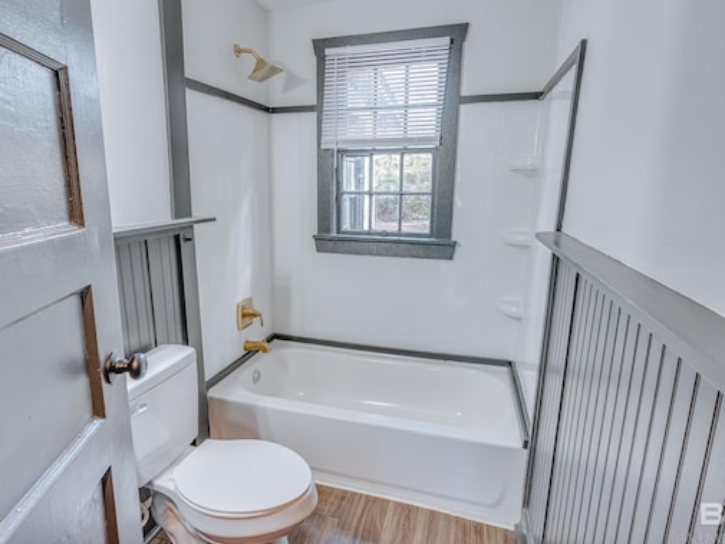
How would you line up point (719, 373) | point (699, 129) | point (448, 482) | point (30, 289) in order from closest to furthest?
point (719, 373)
point (30, 289)
point (699, 129)
point (448, 482)

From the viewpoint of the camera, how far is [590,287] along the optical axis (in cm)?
104

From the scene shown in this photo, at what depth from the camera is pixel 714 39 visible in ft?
2.04

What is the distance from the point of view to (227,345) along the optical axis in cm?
212

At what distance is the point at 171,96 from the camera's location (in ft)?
5.02

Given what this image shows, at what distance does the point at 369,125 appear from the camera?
2.25m

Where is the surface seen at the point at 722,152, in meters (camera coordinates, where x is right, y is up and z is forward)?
(0.49, 0.16, 0.57)

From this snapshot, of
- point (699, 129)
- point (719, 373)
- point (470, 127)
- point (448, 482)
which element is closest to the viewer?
point (719, 373)

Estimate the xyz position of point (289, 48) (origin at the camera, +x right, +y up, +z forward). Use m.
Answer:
(-0.43, 1.29, 2.27)

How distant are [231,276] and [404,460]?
1.23m

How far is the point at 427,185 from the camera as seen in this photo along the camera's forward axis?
2.28 m

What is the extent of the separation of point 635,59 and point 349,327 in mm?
1959

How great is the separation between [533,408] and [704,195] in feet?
4.16

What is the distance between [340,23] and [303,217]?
109 centimetres

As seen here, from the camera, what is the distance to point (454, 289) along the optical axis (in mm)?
2337

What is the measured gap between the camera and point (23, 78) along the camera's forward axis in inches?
20.0

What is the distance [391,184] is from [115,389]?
1855 millimetres

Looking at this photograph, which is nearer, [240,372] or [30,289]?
[30,289]

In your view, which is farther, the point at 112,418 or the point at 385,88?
the point at 385,88

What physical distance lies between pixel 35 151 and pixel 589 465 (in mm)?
1221

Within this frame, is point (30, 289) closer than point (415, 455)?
Yes

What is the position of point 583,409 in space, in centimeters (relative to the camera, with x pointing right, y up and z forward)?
(54, -34, 103)

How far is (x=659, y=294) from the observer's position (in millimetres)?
667
